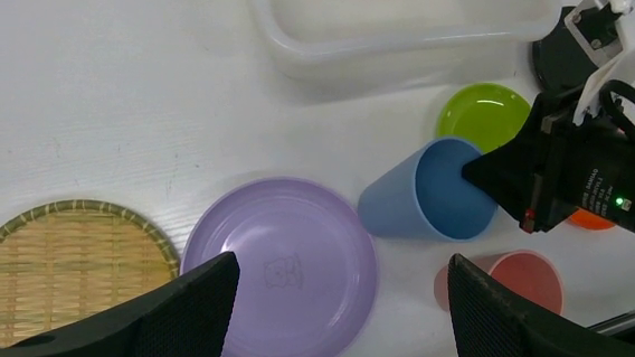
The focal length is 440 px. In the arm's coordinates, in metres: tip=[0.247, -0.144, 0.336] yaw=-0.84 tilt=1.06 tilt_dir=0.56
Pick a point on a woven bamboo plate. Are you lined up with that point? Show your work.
Woven bamboo plate: pixel (78, 259)
Going straight down, the gripper lands at: (262, 269)
Error right in the image ~ -0.169 m
Error up in the image ~ 0.006 m
Image right, in the arm's axes = (cos(yaw), sin(yaw)) = (cos(-0.84), sin(-0.84)) = (0.667, -0.745)
Image up, in the arm's axes = (-sin(yaw), cos(yaw)) = (0.745, 0.667)
Move = error right * image right + error up * image up = -0.169 * (0.667, -0.745) + 0.006 * (0.745, 0.667) = (-0.108, 0.130) m
New position = tip + move = (0.247, -0.144) + (-0.108, 0.130) = (0.139, -0.014) m
Distance to move = sqrt((-0.108)**2 + 0.130**2) = 0.169 m
Lined up (within 0.02 m)? 0.169 >= 0.02, so no
